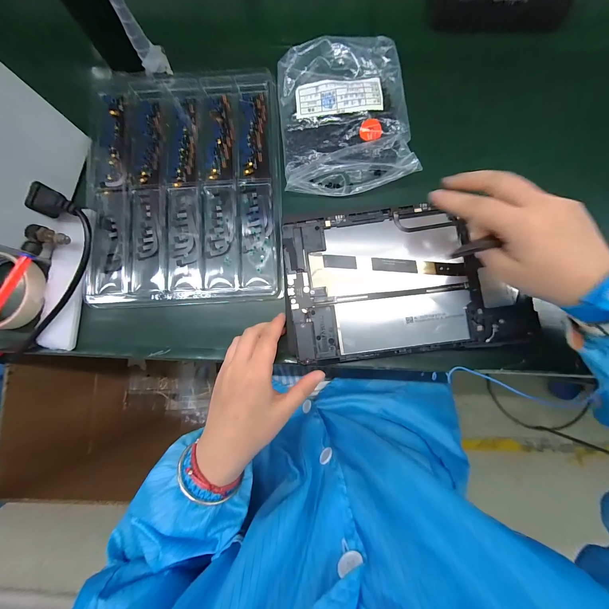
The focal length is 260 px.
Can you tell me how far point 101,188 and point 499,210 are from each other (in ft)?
1.337

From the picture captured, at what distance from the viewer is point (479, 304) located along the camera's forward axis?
0.858ft

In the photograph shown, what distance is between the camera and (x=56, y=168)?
294 millimetres

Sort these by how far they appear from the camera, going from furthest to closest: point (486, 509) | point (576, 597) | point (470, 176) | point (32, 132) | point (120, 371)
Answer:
1. point (486, 509)
2. point (120, 371)
3. point (32, 132)
4. point (470, 176)
5. point (576, 597)

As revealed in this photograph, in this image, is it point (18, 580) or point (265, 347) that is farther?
point (18, 580)

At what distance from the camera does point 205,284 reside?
29.3 cm

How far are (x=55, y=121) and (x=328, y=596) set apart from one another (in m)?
0.489

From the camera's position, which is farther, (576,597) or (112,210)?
(112,210)

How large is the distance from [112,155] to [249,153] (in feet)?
0.558

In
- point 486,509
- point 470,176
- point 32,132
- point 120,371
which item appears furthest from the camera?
point 486,509

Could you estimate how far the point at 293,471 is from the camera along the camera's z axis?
287 millimetres

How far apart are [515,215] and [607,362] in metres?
0.132

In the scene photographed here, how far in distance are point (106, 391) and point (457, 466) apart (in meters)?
0.837

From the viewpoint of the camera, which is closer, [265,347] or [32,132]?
[265,347]

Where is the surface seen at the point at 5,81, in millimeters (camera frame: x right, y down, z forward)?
(-271, -202, 238)

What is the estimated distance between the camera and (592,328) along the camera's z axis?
198 millimetres

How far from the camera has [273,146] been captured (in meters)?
0.310

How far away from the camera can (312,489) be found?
258mm

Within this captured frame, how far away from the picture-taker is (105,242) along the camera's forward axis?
0.308 metres

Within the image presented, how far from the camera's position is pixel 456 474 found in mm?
361

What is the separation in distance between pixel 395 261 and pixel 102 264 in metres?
0.334

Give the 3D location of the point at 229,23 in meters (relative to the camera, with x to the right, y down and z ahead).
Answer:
(-0.247, -0.929, 0.866)

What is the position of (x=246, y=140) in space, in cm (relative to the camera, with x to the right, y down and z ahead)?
(-7.0, -19.6, 31.3)
